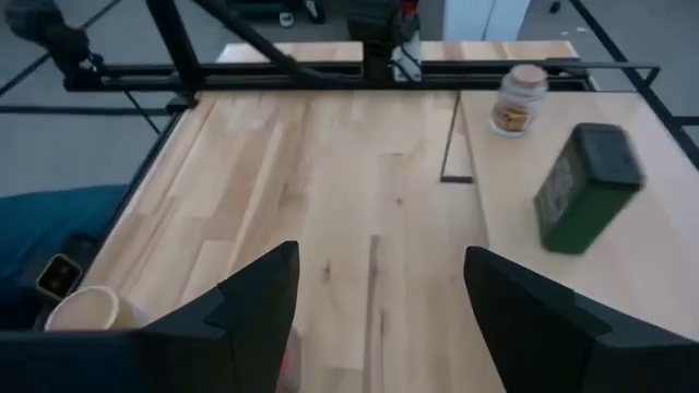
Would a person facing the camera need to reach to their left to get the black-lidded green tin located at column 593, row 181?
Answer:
yes
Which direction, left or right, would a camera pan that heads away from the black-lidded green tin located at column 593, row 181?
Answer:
left
